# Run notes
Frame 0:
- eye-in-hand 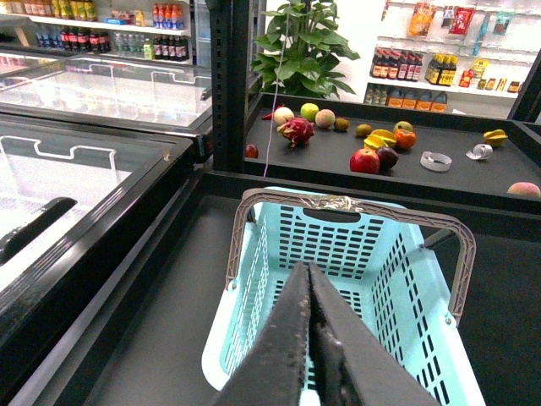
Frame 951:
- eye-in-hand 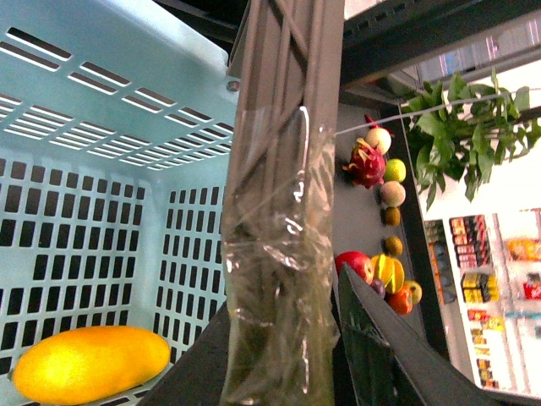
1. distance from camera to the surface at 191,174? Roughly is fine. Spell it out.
Thirty-four centimetres.
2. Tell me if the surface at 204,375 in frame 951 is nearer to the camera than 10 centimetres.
Yes.
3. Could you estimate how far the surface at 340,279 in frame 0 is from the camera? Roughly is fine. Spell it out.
Seventy-one centimetres.
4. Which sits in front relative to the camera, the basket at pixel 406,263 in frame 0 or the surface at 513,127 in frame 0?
The basket at pixel 406,263 in frame 0.
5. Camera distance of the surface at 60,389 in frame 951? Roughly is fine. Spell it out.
Twenty-four centimetres.
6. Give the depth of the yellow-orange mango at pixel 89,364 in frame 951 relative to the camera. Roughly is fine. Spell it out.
Twenty-six centimetres.
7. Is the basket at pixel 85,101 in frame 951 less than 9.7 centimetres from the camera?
No.
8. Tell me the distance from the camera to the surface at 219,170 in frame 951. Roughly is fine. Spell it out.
Thirty-one centimetres.
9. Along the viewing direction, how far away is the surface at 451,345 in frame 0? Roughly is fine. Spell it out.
Thirty-eight centimetres.
